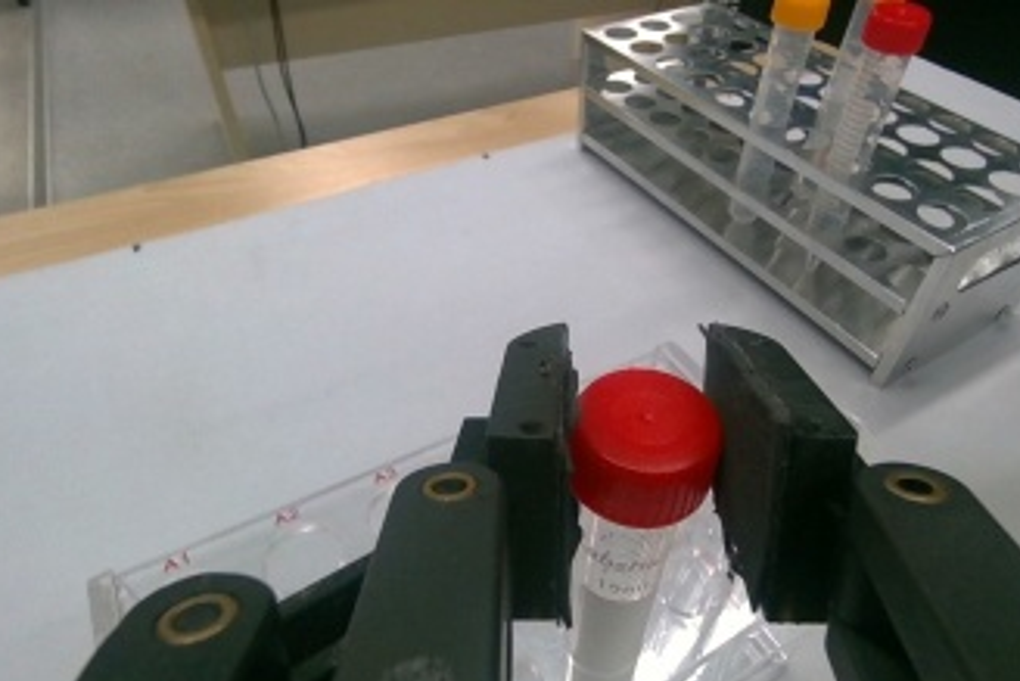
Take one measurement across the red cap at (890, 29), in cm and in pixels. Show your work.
Physical size ~ 2.0 cm
Edges: (866, 29), (928, 29)
Size in the image = 928 - 866 = 62 px
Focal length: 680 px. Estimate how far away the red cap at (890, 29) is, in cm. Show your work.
Distance from the camera = focal length * physical size / size in the image = 680 * 2.0 / 62 = 21.9 cm
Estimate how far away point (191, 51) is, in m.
2.292
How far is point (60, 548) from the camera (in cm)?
22.2
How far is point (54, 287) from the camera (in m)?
0.315
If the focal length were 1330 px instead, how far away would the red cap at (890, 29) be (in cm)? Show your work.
Distance from the camera = focal length * physical size / size in the image = 1330 * 2.0 / 62 = 42.9 cm
